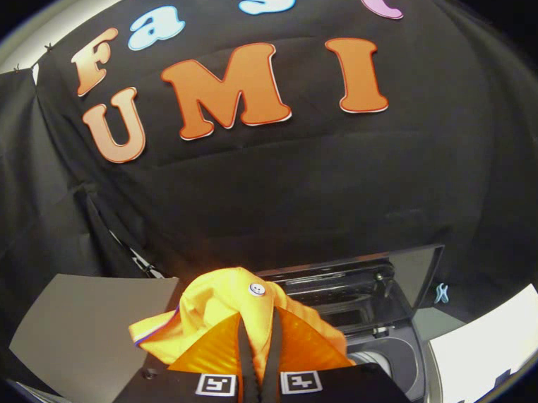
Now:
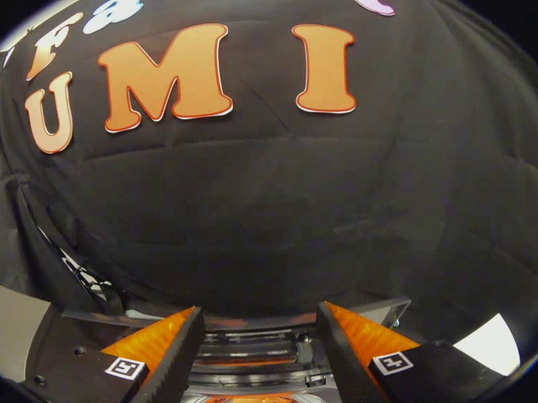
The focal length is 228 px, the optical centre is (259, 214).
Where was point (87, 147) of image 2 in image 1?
[160, 155]
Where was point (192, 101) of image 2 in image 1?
[257, 110]
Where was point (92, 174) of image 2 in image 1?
[166, 177]
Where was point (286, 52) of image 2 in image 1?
[324, 64]
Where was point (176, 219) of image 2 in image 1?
[248, 211]
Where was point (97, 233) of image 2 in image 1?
[169, 231]
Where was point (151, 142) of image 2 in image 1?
[223, 146]
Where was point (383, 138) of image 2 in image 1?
[413, 130]
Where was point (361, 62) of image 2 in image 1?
[386, 66]
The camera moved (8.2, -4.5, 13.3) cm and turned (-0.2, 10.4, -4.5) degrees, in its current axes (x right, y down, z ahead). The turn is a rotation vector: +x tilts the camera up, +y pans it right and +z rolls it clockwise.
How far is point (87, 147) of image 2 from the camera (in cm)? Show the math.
Same point in image 1: (160, 155)
Lens distortion: too large to triangulate
Depth by eye: about 55.4 cm
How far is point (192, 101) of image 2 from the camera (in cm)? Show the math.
Same point in image 1: (257, 110)
Lens distortion: too large to triangulate
Depth by eye: about 52.5 cm
